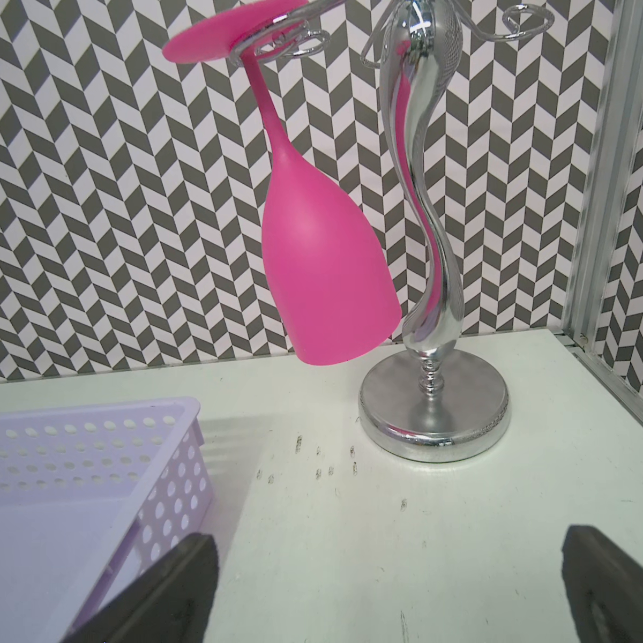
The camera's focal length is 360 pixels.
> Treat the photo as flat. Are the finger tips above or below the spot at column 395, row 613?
Above.
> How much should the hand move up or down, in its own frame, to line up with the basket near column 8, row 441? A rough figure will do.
0.10 m down.
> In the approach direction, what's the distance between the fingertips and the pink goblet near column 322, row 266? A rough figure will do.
0.14 m forward.
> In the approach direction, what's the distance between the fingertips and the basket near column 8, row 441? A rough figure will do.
0.14 m forward.
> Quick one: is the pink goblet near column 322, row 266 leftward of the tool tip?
Yes.
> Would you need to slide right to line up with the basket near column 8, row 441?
No.
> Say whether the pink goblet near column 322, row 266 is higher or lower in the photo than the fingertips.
Higher.
